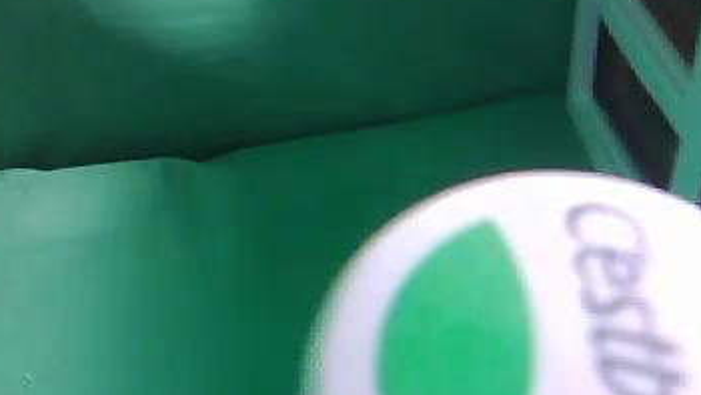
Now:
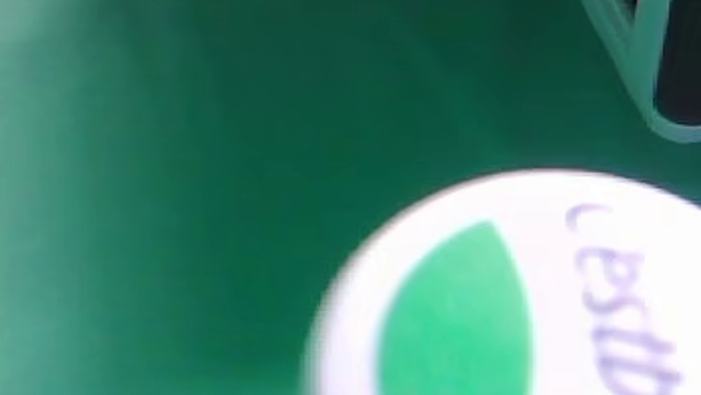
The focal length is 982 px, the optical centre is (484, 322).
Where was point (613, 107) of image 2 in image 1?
hidden
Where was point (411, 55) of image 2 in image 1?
hidden
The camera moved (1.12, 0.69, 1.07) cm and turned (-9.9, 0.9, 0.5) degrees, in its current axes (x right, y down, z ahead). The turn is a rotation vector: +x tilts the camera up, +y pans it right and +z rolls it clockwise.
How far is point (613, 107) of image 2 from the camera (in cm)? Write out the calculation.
In image 1: hidden, so can't triangulate
Depth by eye ~ 52.3 cm
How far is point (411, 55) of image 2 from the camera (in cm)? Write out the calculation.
In image 1: hidden, so can't triangulate
Depth by eye ~ 54.2 cm
